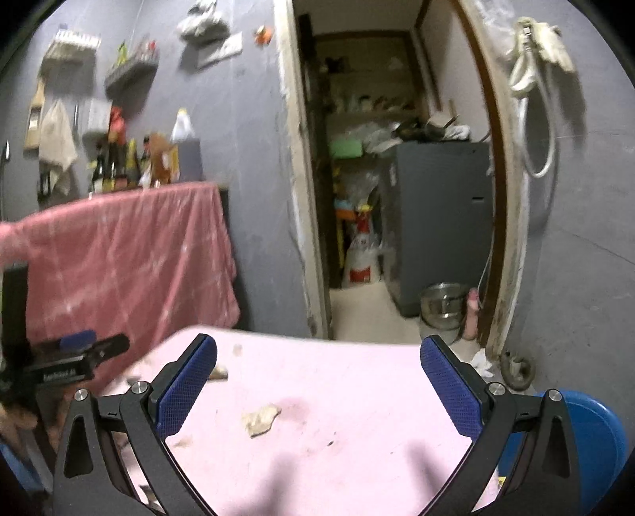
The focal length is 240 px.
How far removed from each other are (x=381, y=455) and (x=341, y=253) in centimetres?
152.5

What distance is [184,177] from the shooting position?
545 millimetres

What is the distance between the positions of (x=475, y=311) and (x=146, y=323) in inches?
43.69

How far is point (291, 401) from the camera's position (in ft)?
0.753

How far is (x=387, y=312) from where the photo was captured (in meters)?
1.265

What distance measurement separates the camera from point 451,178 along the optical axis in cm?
91.4

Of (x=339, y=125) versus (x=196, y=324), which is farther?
(x=339, y=125)

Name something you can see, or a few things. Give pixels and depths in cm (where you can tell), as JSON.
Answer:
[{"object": "crumpled beige scrap", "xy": [260, 419], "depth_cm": 20.6}, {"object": "table", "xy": [357, 377], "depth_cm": 25.5}, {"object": "steel bowl", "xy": [443, 304], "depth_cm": 87.2}, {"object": "grey appliance", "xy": [441, 222], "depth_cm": 98.0}, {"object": "blue bin", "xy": [595, 441]}]

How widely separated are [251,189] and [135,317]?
0.495 m

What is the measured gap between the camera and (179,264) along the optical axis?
46.8 centimetres

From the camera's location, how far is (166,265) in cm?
42.6

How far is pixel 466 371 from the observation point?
0.071 m

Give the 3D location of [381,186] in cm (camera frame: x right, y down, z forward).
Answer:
(38.8, -45.4, 133.8)

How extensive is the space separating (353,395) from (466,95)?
1532 mm

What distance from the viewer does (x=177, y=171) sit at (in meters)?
0.536

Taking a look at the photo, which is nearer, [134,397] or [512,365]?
[134,397]

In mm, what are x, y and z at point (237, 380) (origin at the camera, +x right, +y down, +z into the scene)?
(-94, 142, 263)

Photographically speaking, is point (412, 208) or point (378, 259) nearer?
point (412, 208)
